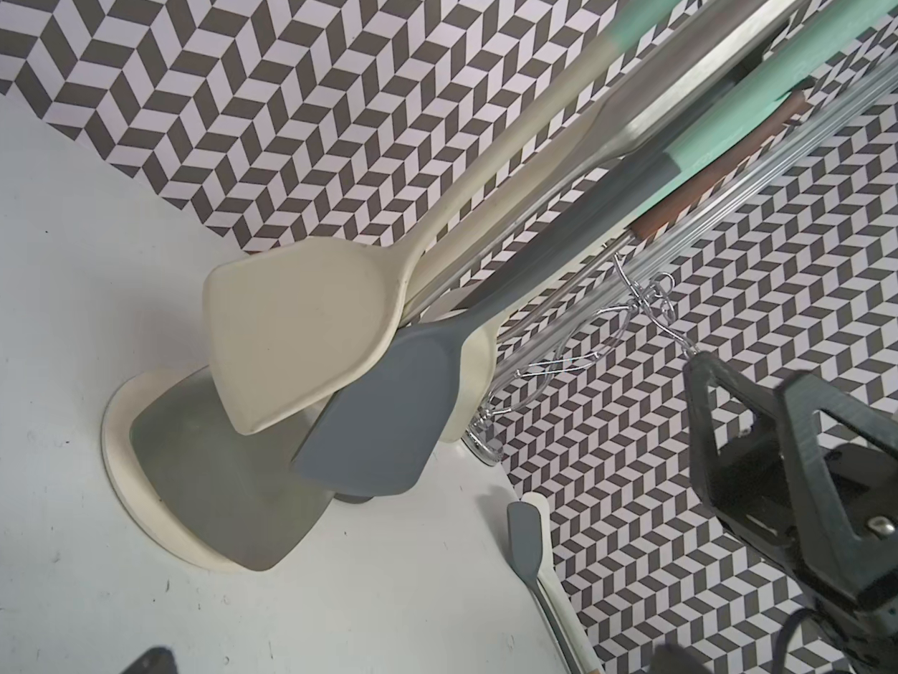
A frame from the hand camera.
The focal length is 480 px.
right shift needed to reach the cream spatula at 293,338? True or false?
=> False.
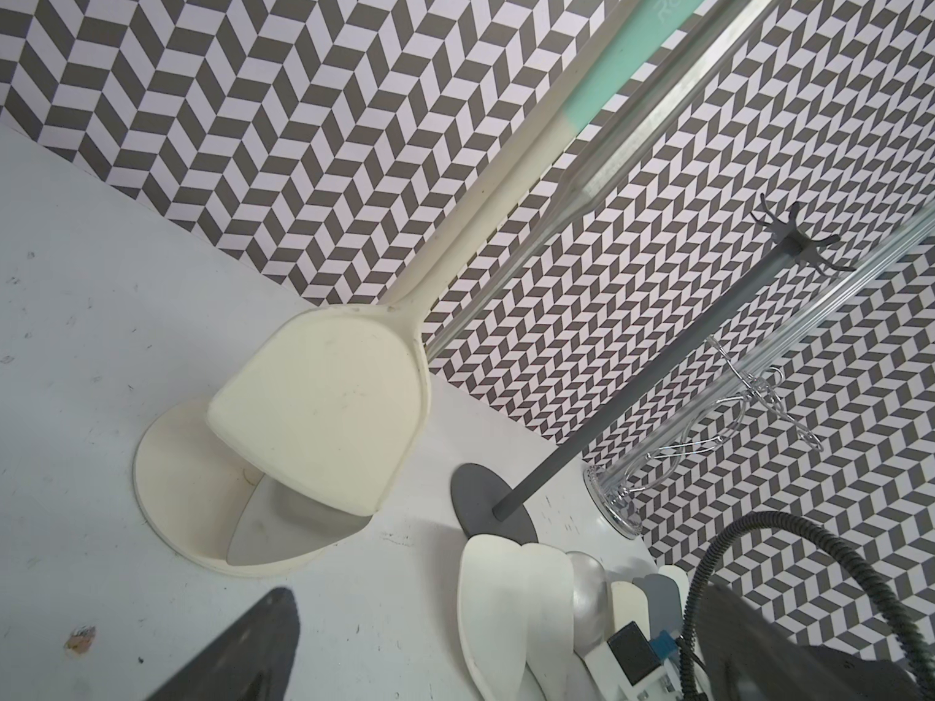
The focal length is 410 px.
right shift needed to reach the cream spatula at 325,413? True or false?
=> False.
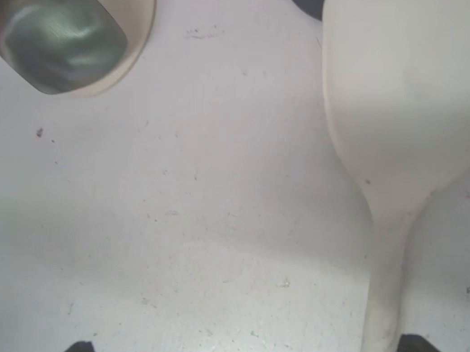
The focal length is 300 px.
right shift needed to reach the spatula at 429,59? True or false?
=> True.
